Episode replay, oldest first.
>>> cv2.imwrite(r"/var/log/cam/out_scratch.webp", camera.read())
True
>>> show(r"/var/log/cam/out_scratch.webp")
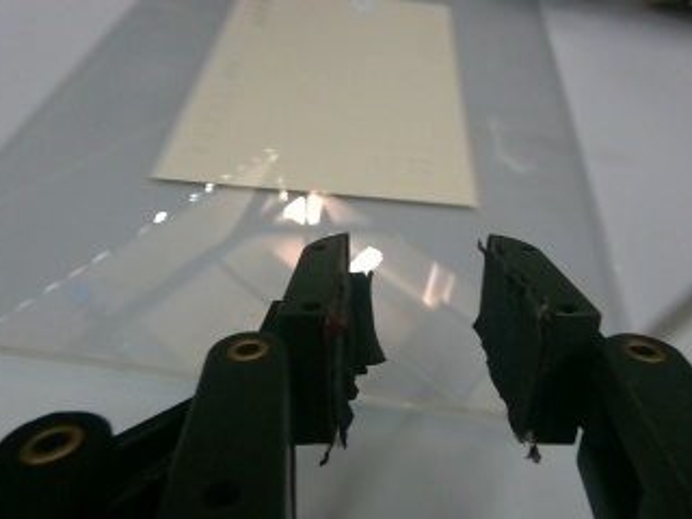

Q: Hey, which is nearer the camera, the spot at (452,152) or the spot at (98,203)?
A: the spot at (98,203)
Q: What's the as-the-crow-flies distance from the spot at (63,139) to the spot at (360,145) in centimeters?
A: 12.9 centimeters
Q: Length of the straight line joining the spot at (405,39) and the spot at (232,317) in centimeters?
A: 21.1 centimeters
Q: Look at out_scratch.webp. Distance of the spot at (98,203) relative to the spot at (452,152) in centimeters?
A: 15.2 centimeters
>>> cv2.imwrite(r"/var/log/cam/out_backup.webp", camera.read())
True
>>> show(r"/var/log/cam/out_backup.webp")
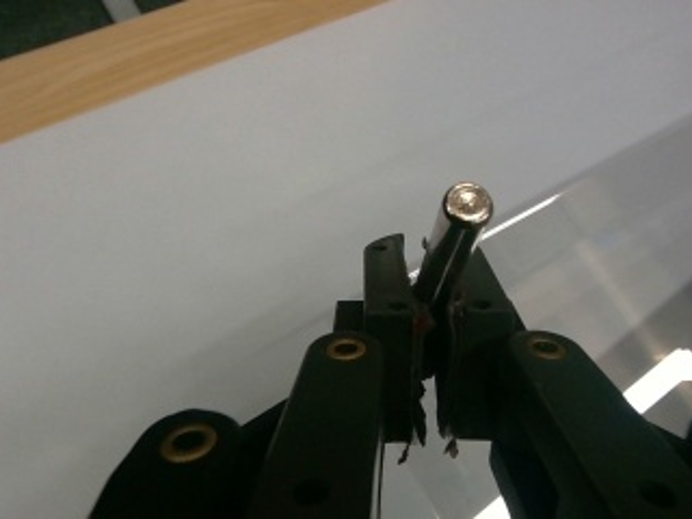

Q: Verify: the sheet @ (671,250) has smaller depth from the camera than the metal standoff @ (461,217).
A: no
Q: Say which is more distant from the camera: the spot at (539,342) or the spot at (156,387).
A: the spot at (156,387)
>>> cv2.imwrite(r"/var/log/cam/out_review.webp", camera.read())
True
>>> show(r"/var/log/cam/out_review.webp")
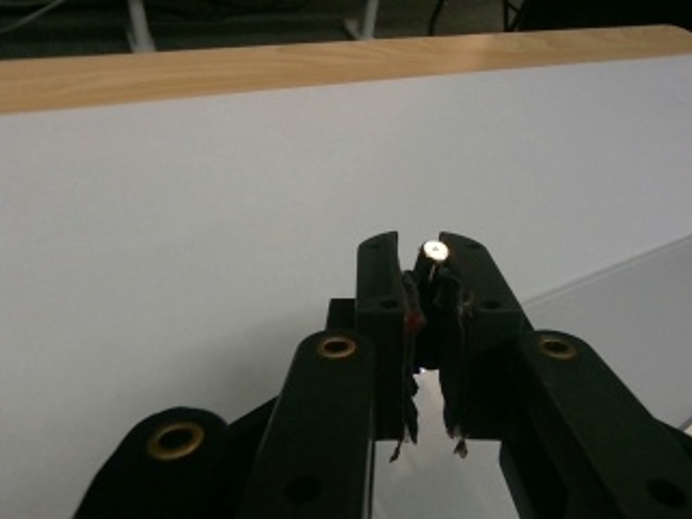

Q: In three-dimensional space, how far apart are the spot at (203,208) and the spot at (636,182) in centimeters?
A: 22.0 centimeters
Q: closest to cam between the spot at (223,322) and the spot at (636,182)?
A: the spot at (223,322)
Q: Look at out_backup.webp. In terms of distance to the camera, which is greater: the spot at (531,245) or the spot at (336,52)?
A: the spot at (336,52)
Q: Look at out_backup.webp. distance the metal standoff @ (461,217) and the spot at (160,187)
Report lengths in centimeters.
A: 16.2 centimeters
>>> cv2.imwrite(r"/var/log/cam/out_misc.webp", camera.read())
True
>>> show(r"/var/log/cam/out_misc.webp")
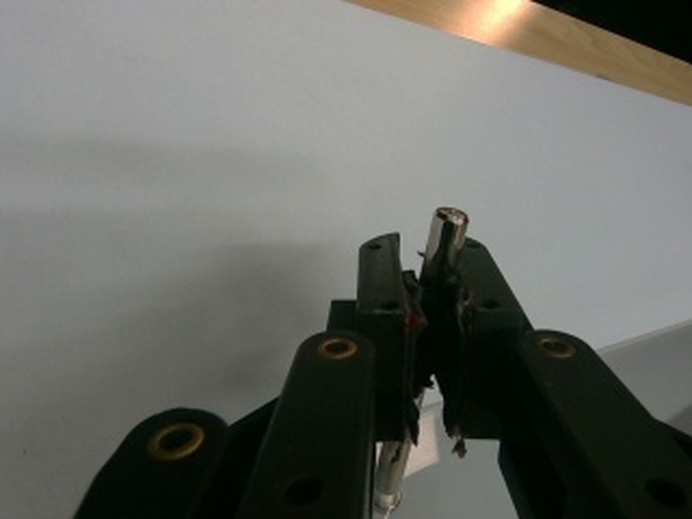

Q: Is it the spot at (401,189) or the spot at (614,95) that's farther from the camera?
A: the spot at (614,95)
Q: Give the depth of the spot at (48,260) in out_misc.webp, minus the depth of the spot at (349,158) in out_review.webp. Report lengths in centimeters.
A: -11.7 centimeters
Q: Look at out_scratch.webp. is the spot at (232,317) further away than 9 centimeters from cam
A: yes
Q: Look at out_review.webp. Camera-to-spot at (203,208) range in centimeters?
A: 18.4 centimeters
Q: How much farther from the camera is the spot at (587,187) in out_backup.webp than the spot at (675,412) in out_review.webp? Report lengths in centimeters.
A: 5.0 centimeters
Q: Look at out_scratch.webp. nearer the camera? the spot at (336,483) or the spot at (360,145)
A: the spot at (336,483)
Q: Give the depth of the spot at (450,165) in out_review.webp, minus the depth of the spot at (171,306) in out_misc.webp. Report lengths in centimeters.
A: 11.8 centimeters
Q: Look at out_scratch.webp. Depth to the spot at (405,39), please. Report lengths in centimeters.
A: 28.2 centimeters
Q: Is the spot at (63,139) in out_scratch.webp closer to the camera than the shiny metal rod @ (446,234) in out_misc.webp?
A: no
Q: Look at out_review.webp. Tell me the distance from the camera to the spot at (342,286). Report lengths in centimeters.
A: 16.7 centimeters
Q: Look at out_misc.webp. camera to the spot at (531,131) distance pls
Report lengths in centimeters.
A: 21.9 centimeters
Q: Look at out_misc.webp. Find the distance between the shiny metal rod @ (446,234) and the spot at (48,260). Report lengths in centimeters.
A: 8.2 centimeters
